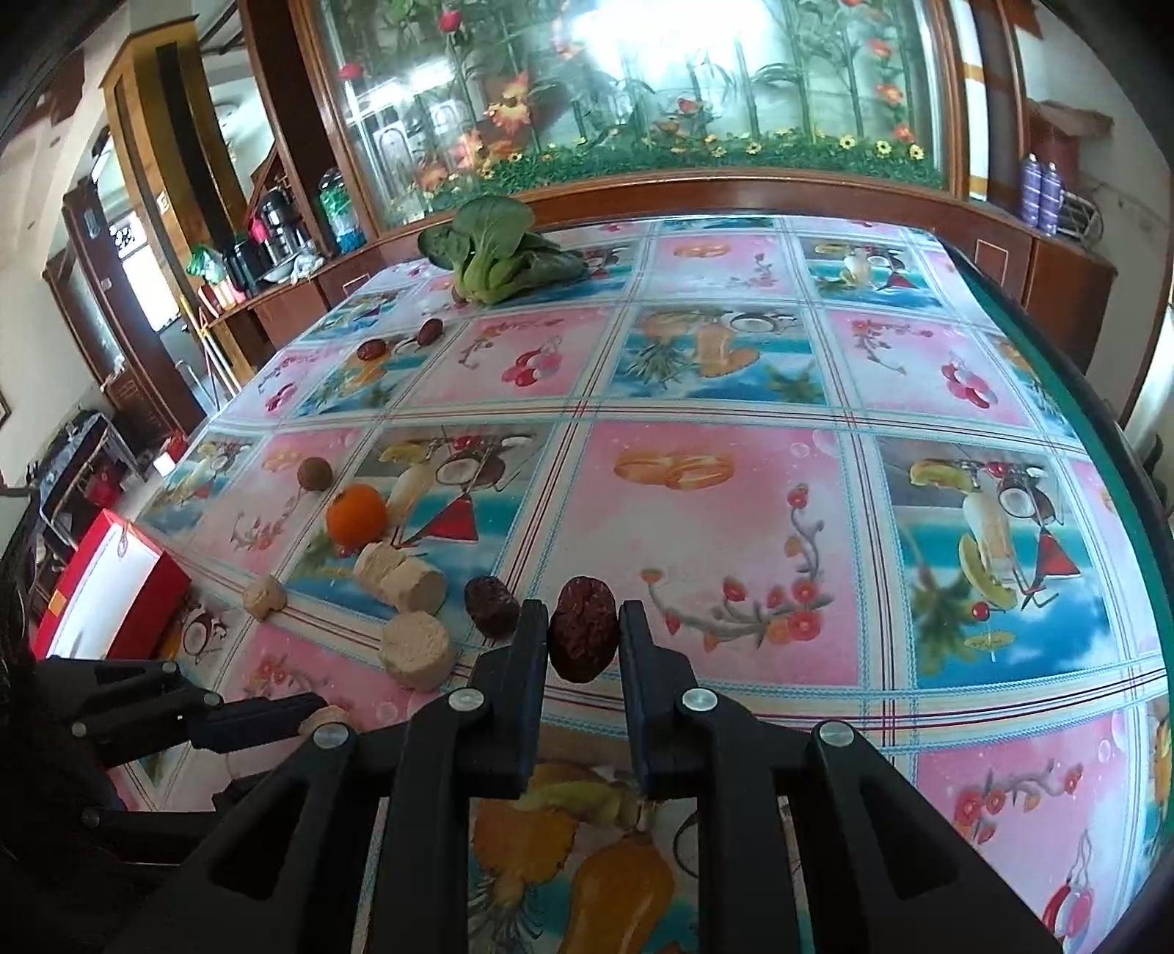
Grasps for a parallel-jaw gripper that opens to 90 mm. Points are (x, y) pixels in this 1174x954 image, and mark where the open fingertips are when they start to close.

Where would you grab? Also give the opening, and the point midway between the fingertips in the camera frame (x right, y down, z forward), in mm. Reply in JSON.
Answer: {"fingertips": [[370, 621], [460, 568]], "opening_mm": 46, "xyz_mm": [-69, 41, 175]}

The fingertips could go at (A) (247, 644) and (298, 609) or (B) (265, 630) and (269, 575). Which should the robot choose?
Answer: B

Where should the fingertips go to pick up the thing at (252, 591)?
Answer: [[236, 623], [304, 578]]

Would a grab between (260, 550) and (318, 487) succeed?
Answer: No

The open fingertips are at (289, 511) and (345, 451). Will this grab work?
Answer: Yes

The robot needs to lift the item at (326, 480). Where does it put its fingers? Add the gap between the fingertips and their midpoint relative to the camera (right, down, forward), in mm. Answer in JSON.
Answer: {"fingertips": [[287, 496], [354, 465]], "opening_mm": 55, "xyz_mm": [-166, -9, 251]}

